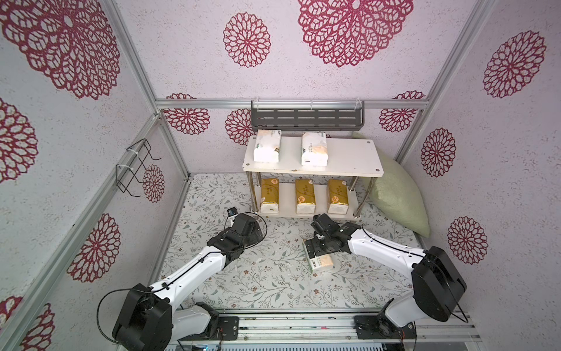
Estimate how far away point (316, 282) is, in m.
0.860
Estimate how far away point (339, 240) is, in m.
0.625
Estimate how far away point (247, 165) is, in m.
0.787
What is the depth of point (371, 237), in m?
0.571
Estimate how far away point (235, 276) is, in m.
0.877
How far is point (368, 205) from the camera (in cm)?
110.2
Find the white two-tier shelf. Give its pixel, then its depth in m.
(339, 189), 0.986 m
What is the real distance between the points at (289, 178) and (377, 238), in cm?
72.6
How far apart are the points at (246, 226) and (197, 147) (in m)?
0.678
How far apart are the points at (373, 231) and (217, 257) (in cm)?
74.5
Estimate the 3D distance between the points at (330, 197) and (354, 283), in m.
0.360
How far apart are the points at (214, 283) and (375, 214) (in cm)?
79.7
